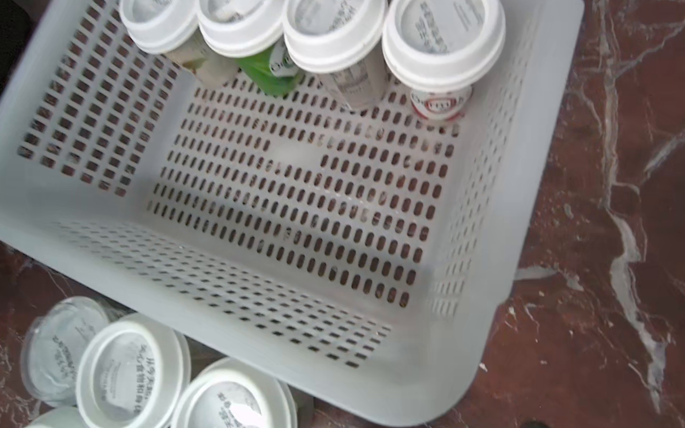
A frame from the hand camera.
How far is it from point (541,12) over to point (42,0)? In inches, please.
Close to 23.2 inches.

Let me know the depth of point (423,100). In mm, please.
It's roughly 253 millimetres from the lens.

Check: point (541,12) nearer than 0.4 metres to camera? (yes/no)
Yes

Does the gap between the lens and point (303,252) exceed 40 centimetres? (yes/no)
No

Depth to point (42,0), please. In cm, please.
I'd say 48.7 centimetres.

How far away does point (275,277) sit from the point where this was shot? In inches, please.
Looks like 11.1 inches.

